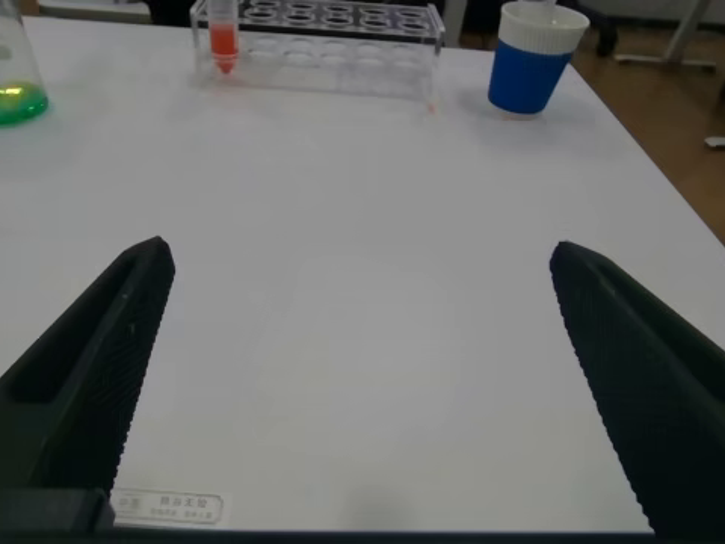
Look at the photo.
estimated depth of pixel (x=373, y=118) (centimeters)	48.0
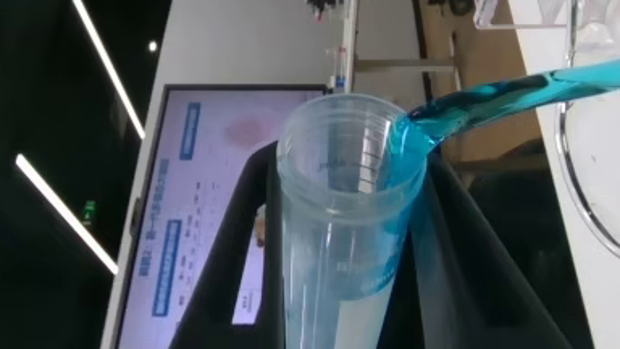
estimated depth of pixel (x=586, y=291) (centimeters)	32.0
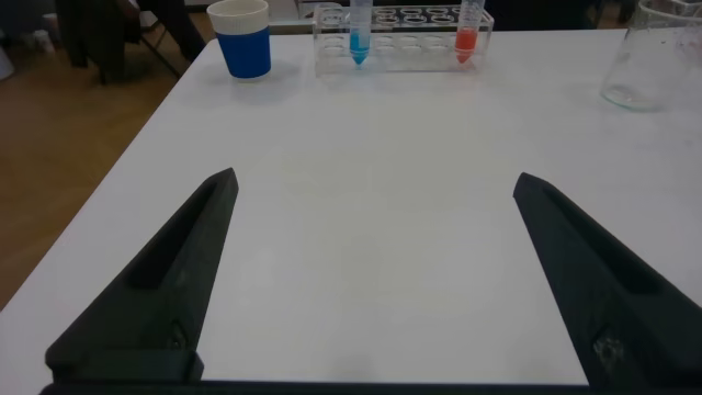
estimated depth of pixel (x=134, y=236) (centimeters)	29.8
